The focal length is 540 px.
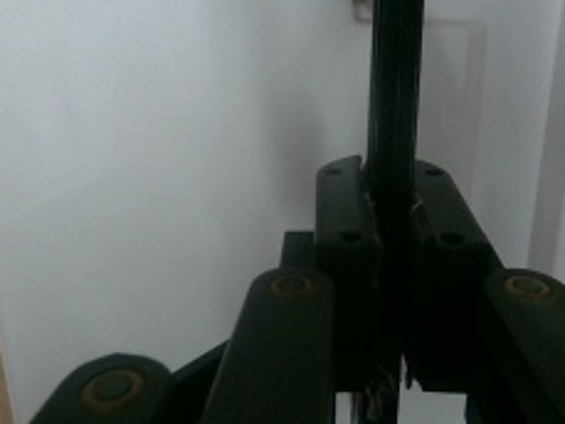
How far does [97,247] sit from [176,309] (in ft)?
0.118

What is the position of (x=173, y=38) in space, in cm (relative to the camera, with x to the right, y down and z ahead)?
(-3.4, -5.5, 16.8)

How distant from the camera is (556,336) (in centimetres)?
6.2

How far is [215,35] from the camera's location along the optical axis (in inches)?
6.69

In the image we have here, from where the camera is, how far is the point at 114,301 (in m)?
0.196

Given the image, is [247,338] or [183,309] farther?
[183,309]

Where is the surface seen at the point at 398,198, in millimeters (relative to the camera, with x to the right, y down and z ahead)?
(20, -2, 90)

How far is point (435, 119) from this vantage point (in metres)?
0.189

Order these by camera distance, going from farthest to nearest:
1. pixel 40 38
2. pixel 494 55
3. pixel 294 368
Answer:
pixel 494 55 > pixel 40 38 > pixel 294 368

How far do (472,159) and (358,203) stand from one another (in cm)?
12.2

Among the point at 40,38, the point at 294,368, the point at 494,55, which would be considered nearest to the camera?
the point at 294,368

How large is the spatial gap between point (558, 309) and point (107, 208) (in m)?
0.150

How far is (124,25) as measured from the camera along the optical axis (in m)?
0.165

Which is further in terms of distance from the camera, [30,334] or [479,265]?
[30,334]

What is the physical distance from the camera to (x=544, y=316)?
66 mm

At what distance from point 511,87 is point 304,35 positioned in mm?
79

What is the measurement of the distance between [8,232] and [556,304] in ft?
0.553

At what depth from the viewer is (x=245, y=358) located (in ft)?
0.205

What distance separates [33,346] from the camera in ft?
0.645

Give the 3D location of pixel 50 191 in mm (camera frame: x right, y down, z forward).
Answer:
(-74, -7, 179)

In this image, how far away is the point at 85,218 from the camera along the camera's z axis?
0.184 meters

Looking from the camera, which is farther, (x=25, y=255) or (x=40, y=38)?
(x=25, y=255)

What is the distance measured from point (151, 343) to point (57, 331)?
0.032m
